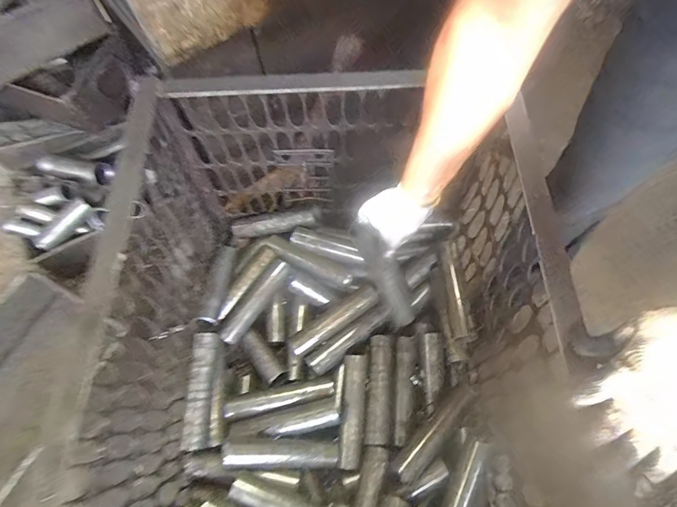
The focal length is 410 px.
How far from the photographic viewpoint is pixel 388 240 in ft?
1.80

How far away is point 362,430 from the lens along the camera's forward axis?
2.261 ft

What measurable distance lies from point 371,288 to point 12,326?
2.745 feet

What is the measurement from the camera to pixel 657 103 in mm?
456

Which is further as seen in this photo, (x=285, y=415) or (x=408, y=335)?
(x=408, y=335)

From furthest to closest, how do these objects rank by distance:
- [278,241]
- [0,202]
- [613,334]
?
1. [0,202]
2. [278,241]
3. [613,334]

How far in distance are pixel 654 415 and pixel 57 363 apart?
117.9 cm

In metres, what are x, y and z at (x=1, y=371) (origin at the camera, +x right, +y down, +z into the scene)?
(-0.768, 0.269, 0.937)

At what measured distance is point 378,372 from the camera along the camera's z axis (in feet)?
2.38

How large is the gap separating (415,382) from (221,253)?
1.468 ft

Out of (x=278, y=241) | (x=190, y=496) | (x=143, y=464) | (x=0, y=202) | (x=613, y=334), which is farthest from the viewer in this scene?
(x=0, y=202)

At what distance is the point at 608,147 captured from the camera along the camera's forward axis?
0.49m

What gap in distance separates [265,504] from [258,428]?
113mm

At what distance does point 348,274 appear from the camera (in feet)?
2.60

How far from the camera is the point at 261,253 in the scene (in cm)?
83.7

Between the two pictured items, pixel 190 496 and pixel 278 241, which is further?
pixel 278 241

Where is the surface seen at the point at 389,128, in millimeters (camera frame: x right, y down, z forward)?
(81, -196, 646)

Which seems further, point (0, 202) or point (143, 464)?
point (0, 202)

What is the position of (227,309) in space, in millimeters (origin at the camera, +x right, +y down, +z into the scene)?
(-210, 106, 782)

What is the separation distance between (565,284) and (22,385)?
1137 millimetres

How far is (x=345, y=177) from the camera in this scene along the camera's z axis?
749mm

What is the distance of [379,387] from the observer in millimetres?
716

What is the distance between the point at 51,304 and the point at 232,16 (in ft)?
2.77
